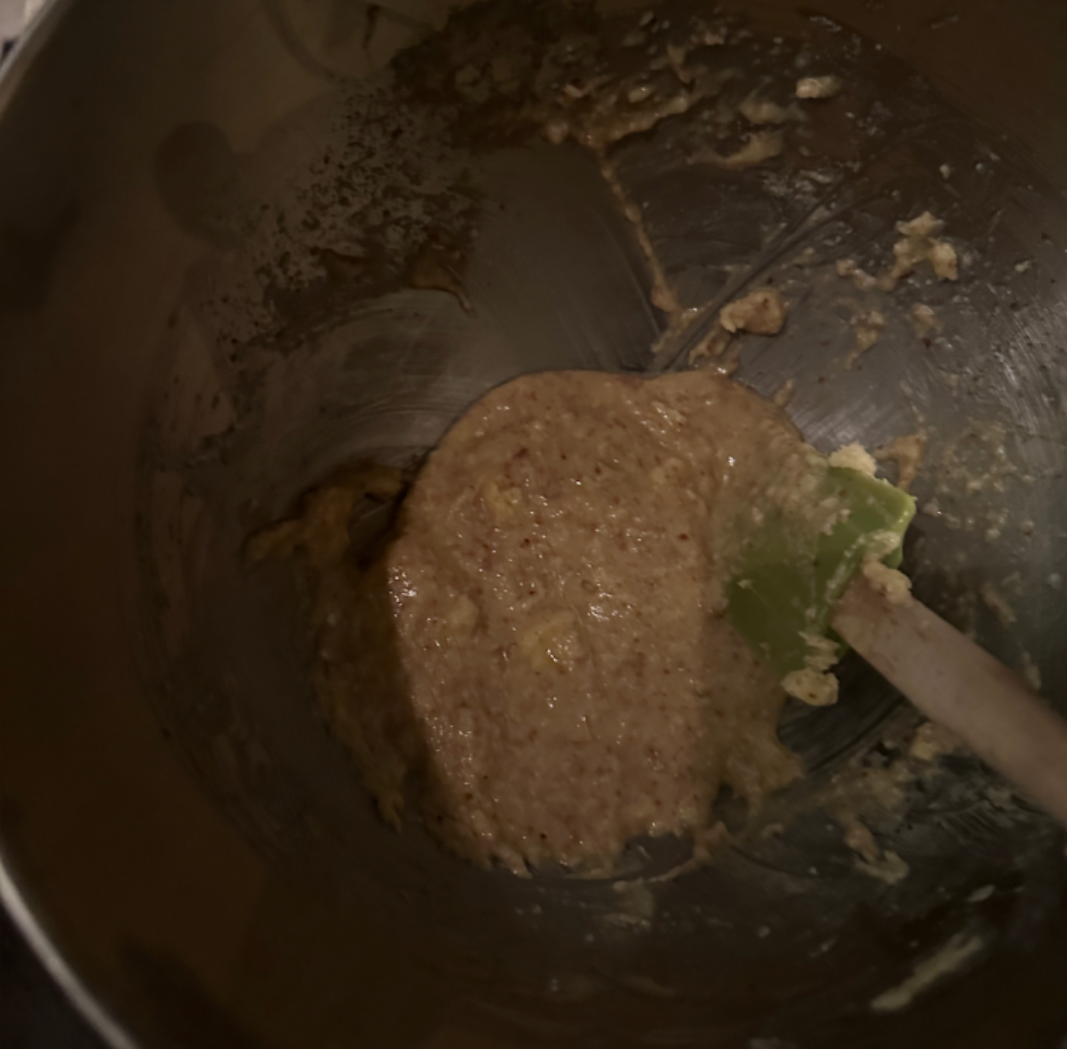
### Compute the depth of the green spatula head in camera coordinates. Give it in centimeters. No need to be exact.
27 cm

